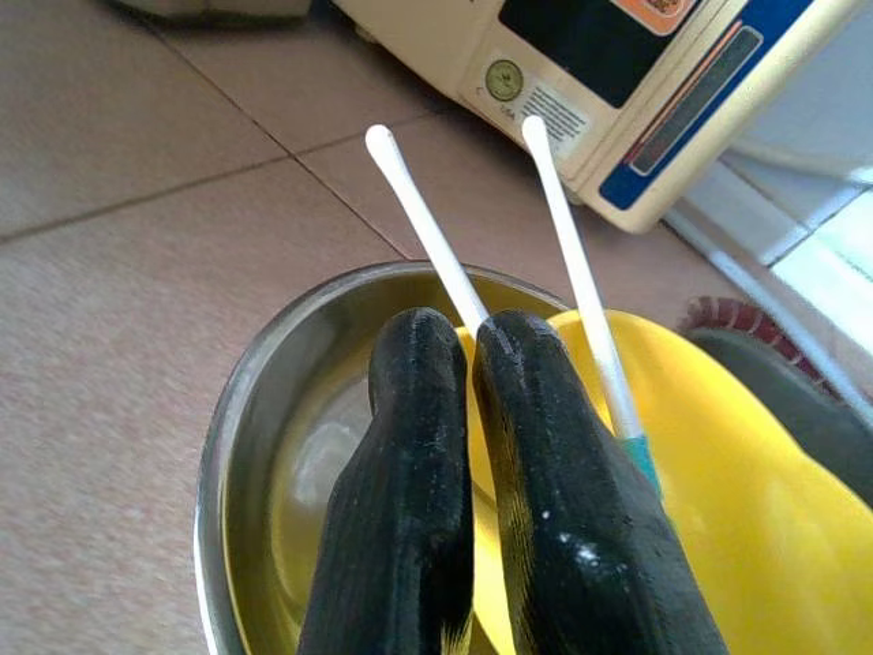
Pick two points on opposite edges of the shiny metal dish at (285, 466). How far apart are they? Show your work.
Real span ≈ 11.7 cm
Opposite edges: (205, 627), (388, 263)
Span in pixels = √((388 − 205)² + (627 − 263)²) = 407 px
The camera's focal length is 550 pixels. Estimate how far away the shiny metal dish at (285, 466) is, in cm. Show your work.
Distance = focal length × real span ÷ span in pixels = 550 × 11.7 ÷ 407 = 15.8 cm
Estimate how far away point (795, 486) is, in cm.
17.2
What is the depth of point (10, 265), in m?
0.147
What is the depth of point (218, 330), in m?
0.162
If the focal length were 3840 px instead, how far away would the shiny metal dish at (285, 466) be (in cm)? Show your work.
Distance = focal length × real span ÷ span in pixels = 3840 × 11.7 ÷ 407 = 110.4 cm
